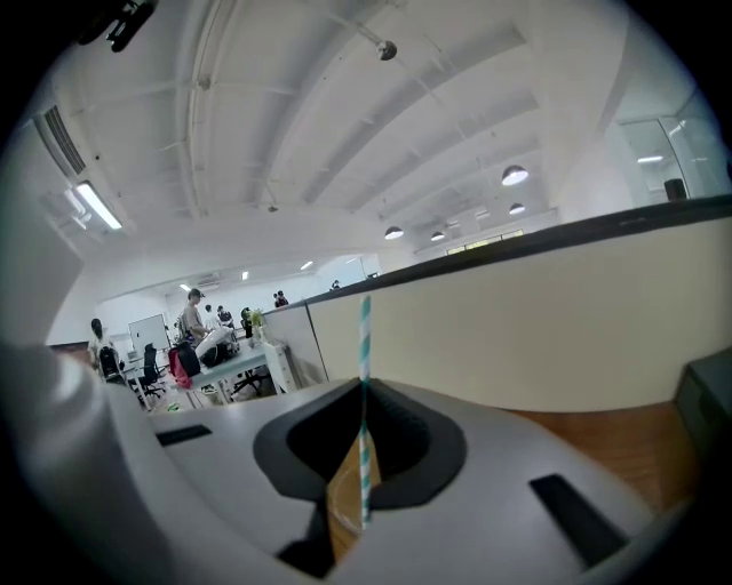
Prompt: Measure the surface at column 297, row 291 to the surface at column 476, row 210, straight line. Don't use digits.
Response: twenty-one feet

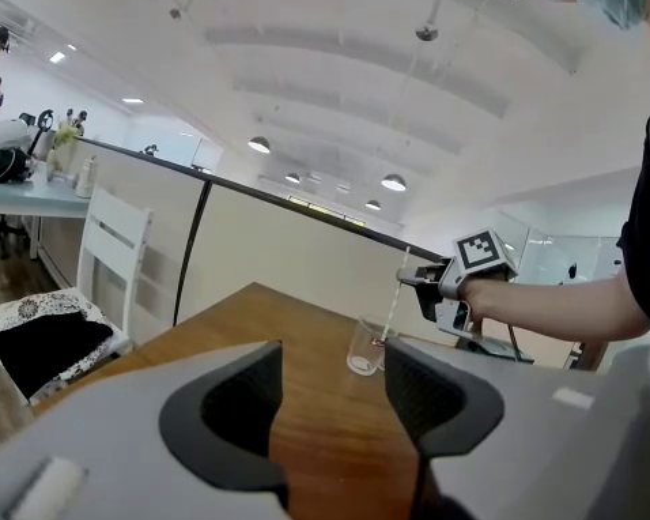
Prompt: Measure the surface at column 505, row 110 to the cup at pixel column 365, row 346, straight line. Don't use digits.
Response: thirteen feet

